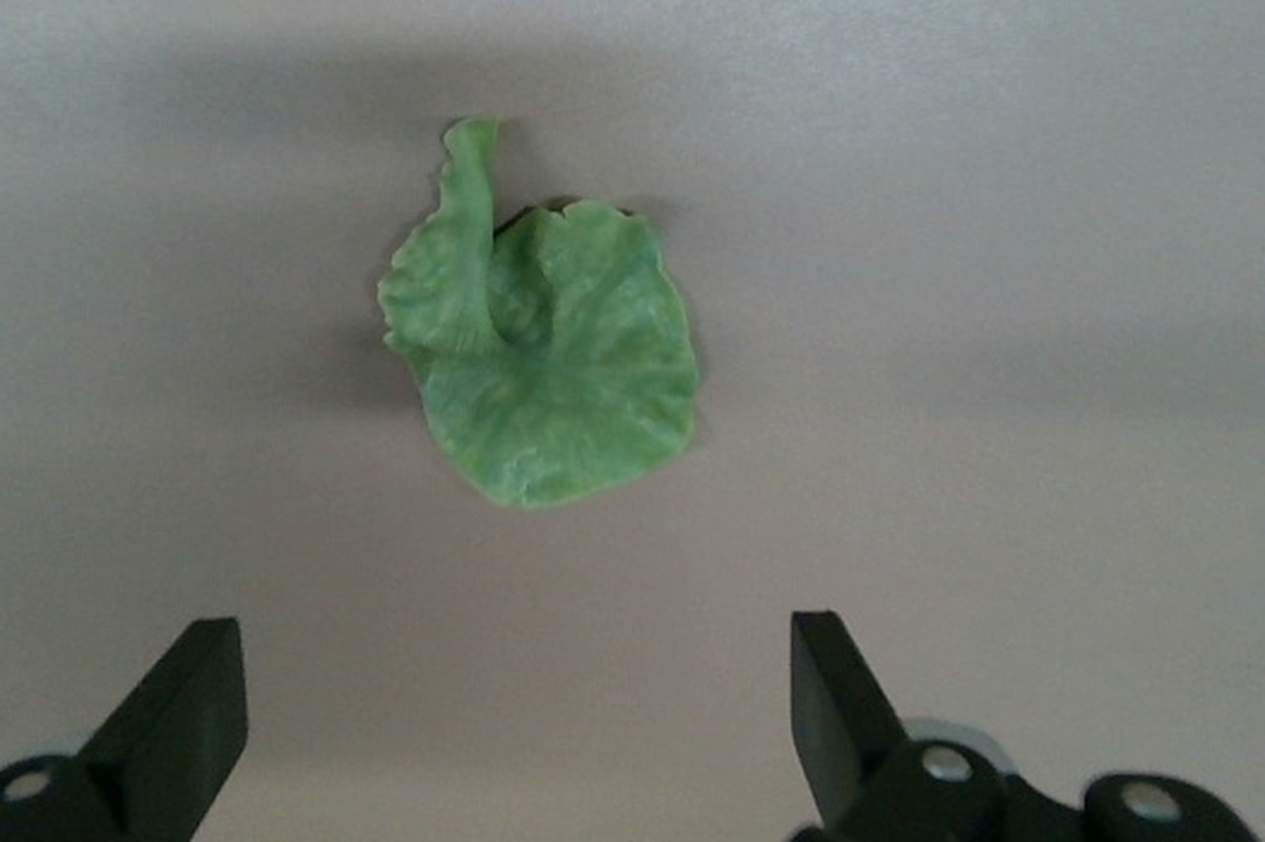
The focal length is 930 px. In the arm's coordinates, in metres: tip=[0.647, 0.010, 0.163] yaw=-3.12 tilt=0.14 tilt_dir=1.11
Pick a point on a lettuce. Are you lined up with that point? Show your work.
Lettuce: pixel (547, 342)
Going straight down, the gripper lands at: (573, 354)
Offset right in the image ≈ -0.009 m
Offset up in the image ≈ 0.004 m
Image right, in the arm's axes = (cos(yaw), sin(yaw)) = (cos(-3.12), sin(-3.12)) = (-1.000, -0.022)
Image up, in the arm's axes = (-sin(yaw), cos(yaw)) = (0.022, -1.000)
Move = offset right * image right + offset up * image up = -0.009 * (-1.000, -0.022) + 0.004 * (0.022, -1.000) = (0.009, -0.004) m
New position = tip + move = (0.647, 0.010) + (0.009, -0.004) = (0.656, 0.006) m
Distance to move = sqrt(0.009^2 + (-0.004)^2) = 0.010 m
Lined up (within 0.02 m)? 0.010 < 0.02, so yes
